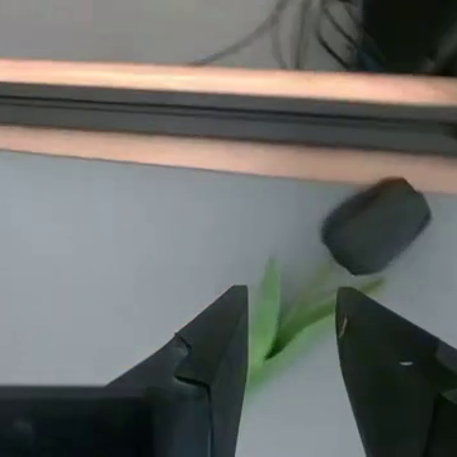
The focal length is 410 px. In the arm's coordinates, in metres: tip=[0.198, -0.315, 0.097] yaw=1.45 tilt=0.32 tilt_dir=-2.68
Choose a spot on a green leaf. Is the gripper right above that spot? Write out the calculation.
Green leaf: pixel (264, 312)
Where the gripper would land: (313, 250)
Offset right in the picture ≈ -0.023 m
Offset up in the picture ≈ -0.030 m
Picture right, in the arm's axes = (cos(yaw), sin(yaw)) = (cos(1.45), sin(1.45)) = (0.121, 0.993)
Picture up, in the arm's axes = (-sin(yaw), cos(yaw)) = (-0.993, 0.121)
Move = offset right × picture right + offset up × picture up = -0.023 × (0.121, 0.993) + (-0.030) × (-0.993, 0.121) = (0.027, -0.026) m
New position = tip + move = (0.198, -0.315) + (0.027, -0.026) = (0.225, -0.341) m
Distance to move = √(0.027² + (-0.026)²) = 0.037 m
Lined up (within 0.02 m)? 0.037 ≥ 0.02, so no
